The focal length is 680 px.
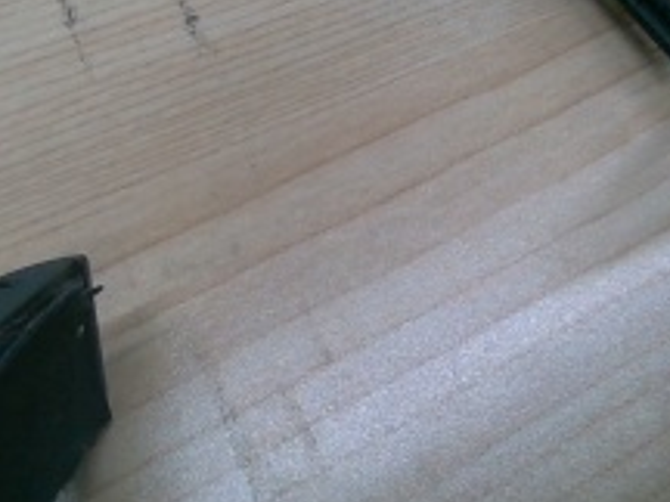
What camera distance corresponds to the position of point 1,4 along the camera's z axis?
0.133 metres

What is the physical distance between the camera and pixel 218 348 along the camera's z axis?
101mm

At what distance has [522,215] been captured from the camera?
0.109 meters

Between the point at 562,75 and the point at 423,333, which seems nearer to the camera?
the point at 423,333

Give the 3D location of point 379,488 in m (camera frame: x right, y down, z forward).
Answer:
(0.006, 0.032, 0.092)

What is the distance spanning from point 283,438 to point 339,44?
0.072 meters

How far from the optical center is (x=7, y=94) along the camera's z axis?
0.123 meters

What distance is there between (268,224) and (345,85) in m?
0.031

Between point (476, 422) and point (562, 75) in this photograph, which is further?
point (562, 75)

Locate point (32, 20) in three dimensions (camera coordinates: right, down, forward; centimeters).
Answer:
(-5.8, -4.5, 13.1)

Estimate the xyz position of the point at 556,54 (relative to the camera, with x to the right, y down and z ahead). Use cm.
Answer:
(4.1, -3.7, 12.3)

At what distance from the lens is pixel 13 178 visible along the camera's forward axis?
0.378 feet

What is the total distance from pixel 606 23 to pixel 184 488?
0.110m

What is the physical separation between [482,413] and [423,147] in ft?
0.151

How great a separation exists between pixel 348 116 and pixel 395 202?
0.063 feet

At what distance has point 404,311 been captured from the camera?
0.102m

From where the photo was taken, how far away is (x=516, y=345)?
3.92 inches

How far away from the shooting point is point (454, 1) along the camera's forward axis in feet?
0.426

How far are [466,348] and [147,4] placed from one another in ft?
0.296

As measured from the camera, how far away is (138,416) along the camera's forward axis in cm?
9.7

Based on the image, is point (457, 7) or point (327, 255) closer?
point (327, 255)
